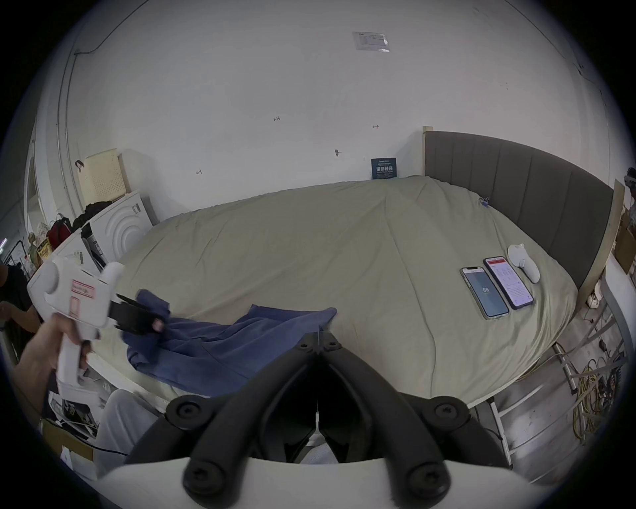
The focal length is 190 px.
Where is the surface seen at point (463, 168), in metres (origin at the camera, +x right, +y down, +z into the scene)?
(0.682, -0.406, 0.648)

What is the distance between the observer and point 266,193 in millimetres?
1230

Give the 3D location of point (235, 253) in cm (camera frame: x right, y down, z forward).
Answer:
(-25.9, -0.6, 54.9)

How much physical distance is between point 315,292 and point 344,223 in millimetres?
301

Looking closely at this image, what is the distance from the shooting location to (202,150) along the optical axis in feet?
3.363

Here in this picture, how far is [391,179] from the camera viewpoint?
1.062m

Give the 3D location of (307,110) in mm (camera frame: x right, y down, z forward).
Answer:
(-68, -883, 936)

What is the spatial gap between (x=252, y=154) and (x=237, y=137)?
0.164m

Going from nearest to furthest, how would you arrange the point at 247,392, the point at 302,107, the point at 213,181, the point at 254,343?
the point at 247,392 → the point at 254,343 → the point at 302,107 → the point at 213,181

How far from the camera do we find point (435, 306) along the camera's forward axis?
0.301 m

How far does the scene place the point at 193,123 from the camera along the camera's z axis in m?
0.901

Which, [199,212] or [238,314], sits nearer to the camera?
[238,314]

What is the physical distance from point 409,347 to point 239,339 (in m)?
0.275

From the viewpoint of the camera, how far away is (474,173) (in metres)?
0.581

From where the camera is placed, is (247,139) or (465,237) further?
(247,139)

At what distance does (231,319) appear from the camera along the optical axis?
342 millimetres

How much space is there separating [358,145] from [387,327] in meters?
1.139

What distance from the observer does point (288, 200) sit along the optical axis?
91.5 centimetres

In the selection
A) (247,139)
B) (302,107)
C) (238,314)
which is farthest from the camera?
(247,139)

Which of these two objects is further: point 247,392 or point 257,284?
point 257,284

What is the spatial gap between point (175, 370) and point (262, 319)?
18.4 cm

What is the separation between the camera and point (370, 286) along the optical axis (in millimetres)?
371

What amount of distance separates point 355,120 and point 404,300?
1.130 meters
